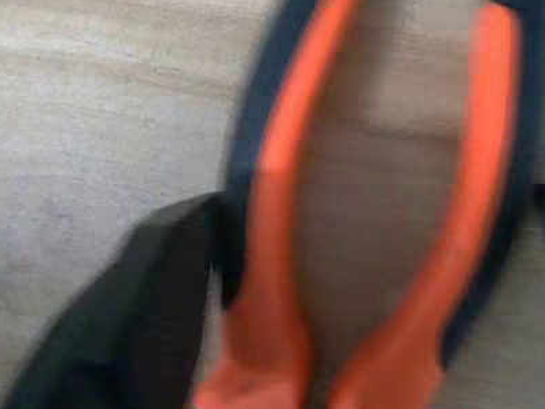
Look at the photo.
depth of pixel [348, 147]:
10.6 centimetres
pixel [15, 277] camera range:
12.0 centimetres
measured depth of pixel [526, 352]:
10.1 centimetres
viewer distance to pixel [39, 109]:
11.6 centimetres
